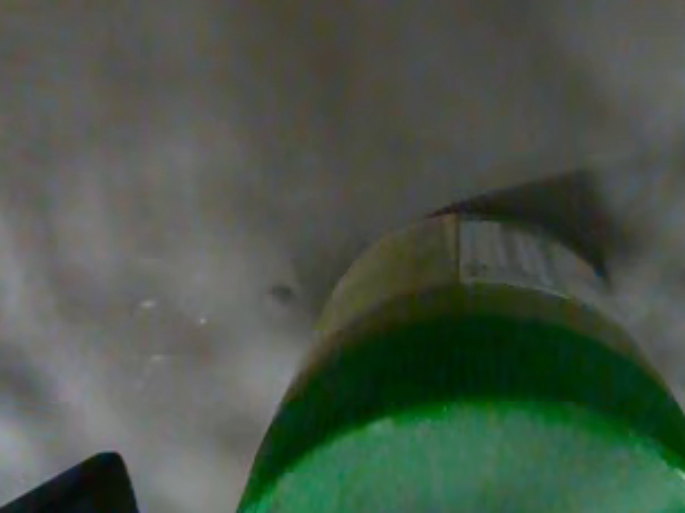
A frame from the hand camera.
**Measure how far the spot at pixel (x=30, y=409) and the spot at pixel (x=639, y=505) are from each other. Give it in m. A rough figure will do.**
0.15

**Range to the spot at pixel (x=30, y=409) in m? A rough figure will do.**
0.19

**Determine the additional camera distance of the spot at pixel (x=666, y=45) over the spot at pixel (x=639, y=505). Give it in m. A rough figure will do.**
0.07

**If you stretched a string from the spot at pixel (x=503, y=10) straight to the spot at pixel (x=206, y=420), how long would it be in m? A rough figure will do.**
0.12

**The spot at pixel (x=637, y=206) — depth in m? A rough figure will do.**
0.15

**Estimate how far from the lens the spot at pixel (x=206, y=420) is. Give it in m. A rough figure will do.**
0.18

